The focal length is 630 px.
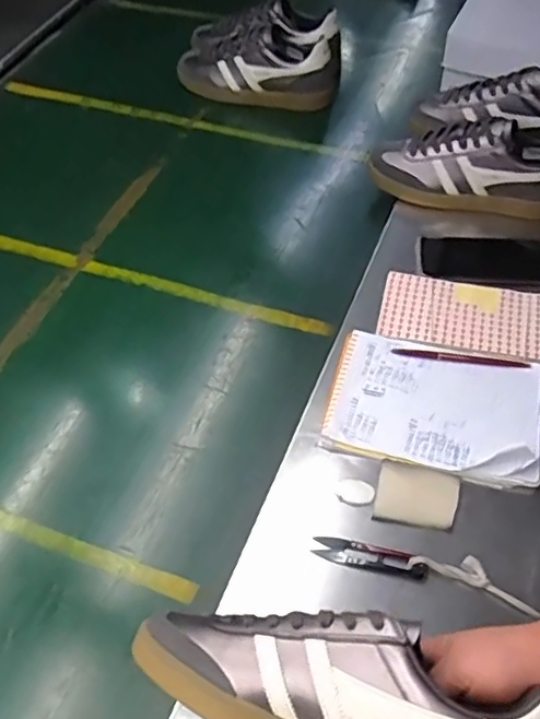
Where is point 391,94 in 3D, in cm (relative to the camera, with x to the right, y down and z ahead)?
(20.9, -45.1, 109.8)

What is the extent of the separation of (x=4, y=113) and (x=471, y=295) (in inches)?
36.08

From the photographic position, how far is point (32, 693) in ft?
1.773

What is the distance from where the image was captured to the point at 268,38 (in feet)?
3.369

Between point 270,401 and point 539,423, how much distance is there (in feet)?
0.934

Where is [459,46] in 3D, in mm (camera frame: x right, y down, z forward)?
(279, -459, 946)

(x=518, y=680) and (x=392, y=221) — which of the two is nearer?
(x=518, y=680)

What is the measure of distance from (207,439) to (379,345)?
0.217 m

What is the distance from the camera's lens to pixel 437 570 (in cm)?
54.7

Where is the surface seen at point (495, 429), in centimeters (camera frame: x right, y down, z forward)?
(22.8, 7.2, 63.1)

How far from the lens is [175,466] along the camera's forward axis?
67.5 cm

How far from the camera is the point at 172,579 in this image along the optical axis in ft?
1.927

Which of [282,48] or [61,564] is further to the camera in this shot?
[282,48]

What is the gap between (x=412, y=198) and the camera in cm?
86.2

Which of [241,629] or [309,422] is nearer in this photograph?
[241,629]

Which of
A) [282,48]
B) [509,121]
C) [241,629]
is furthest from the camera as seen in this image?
[282,48]

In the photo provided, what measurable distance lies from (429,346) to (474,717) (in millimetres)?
422

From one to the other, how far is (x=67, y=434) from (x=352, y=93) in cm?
88.2

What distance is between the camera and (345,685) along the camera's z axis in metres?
0.369

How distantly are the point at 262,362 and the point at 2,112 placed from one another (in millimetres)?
785

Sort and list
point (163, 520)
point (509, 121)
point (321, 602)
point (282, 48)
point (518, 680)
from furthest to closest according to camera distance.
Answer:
point (282, 48)
point (509, 121)
point (163, 520)
point (321, 602)
point (518, 680)

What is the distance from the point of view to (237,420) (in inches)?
27.51

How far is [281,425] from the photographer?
696 millimetres
